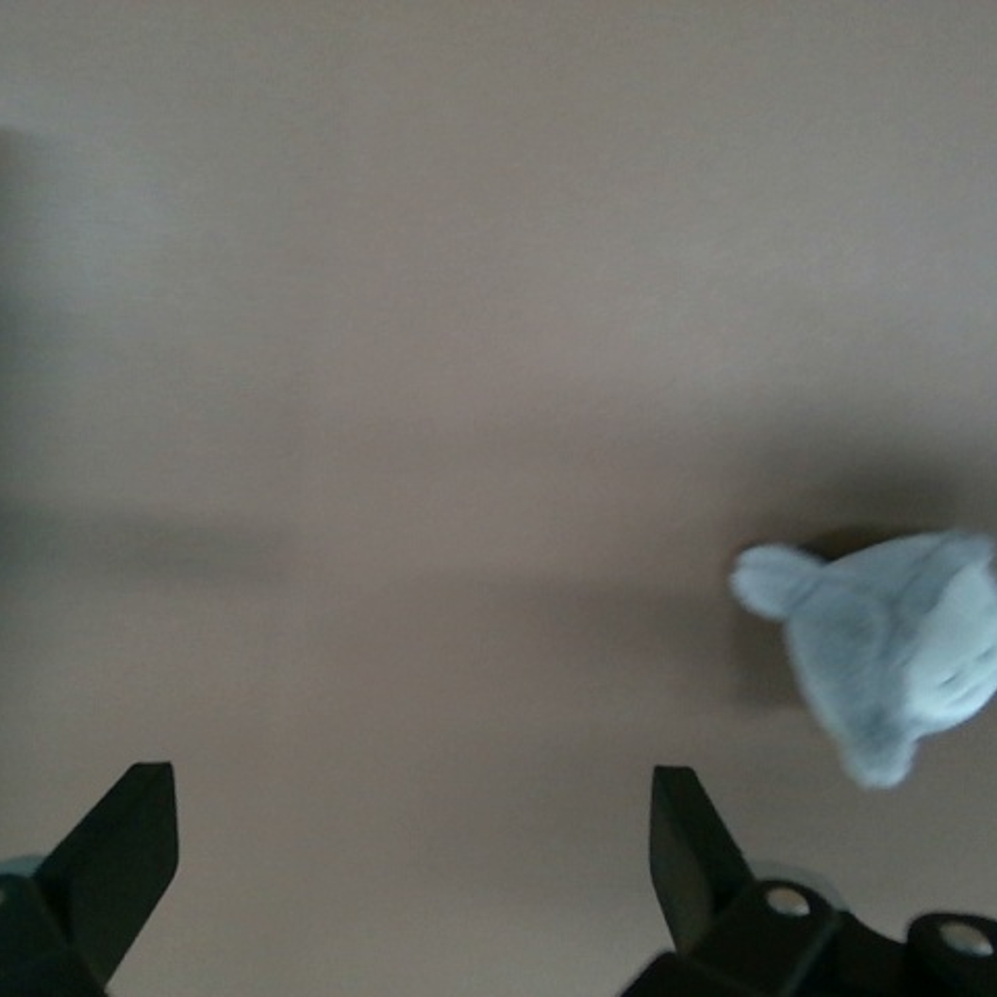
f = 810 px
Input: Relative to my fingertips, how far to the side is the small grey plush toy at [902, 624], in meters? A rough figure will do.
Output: 0.18 meters to the right
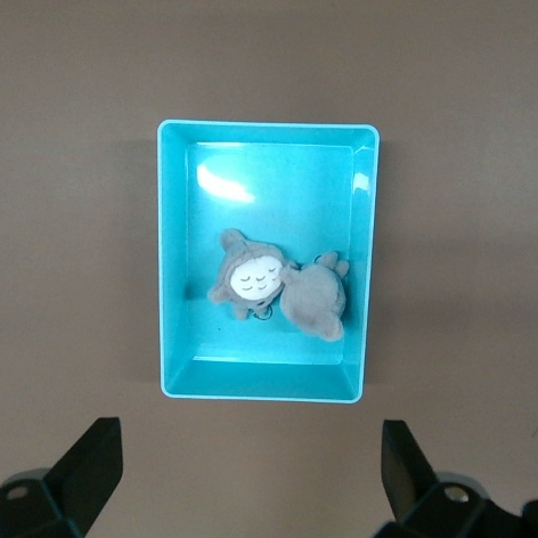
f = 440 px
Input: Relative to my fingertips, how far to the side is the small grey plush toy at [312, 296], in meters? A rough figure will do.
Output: 0.05 meters to the right
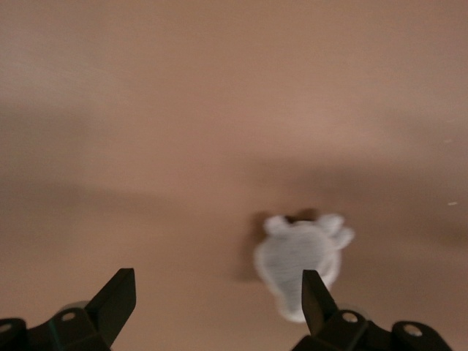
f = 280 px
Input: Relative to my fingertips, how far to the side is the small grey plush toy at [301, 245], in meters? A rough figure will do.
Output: 0.08 meters to the right
